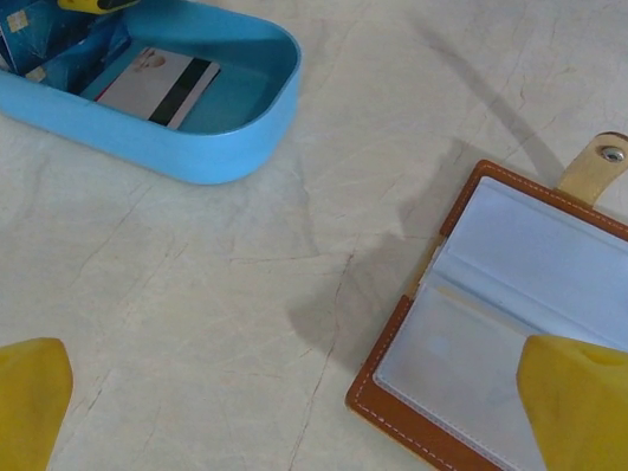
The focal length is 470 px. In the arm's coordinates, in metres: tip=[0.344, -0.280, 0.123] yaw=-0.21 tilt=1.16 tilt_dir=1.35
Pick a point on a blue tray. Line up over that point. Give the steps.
Blue tray: pixel (231, 147)
Where the gripper would land: (283, 464)
Gap right in the image ~ -0.025 m
Gap up in the image ~ 0.123 m
Image right, in the arm's axes = (cos(yaw), sin(yaw)) = (cos(-0.21), sin(-0.21)) = (0.978, -0.208)
Image up, in the arm's axes = (-sin(yaw), cos(yaw)) = (0.208, 0.978)
Move = gap right * image right + gap up * image up = -0.025 * (0.978, -0.208) + 0.123 * (0.208, 0.978) = (0.001, 0.125) m
New position = tip + move = (0.344, -0.280) + (0.001, 0.125) = (0.345, -0.155) m
Length of the move = sqrt(0.001**2 + 0.125**2) = 0.125 m
Lined up already (within 0.02 m)? 0.125 >= 0.02, so no
